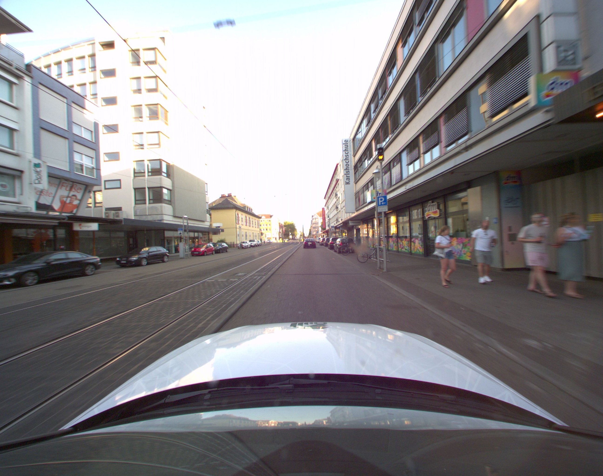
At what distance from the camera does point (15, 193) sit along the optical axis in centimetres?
1336

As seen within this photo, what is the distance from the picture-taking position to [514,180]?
25.6 feet

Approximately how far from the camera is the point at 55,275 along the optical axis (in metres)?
10.9

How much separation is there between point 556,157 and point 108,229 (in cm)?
3037

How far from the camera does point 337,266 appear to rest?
12.0 m

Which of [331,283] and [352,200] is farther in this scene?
[352,200]

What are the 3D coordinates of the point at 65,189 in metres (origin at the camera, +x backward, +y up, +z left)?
(-16.33, 3.36, 17.38)

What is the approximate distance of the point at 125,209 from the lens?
26.0 metres

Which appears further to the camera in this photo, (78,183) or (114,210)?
(114,210)

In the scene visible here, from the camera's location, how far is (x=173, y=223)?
28.2 m

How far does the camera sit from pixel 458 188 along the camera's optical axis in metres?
9.54

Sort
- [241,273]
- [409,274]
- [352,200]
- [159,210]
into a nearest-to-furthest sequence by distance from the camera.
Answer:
[409,274], [241,273], [159,210], [352,200]

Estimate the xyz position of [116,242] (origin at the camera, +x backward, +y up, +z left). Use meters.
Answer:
(-22.51, -0.62, 18.87)

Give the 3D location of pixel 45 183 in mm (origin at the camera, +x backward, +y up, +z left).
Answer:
(-13492, 3128, 15563)

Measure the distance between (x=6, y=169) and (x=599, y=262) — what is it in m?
25.6

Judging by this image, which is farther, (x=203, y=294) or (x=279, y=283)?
(x=279, y=283)

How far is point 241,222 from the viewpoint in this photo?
55.4 m

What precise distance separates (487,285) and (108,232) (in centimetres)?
2835

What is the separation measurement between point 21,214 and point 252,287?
54.5 feet

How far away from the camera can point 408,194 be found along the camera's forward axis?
38.4 feet

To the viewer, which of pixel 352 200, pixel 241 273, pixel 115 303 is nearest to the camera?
pixel 115 303

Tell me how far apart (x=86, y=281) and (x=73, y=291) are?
3256 mm

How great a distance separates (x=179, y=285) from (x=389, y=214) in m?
15.6
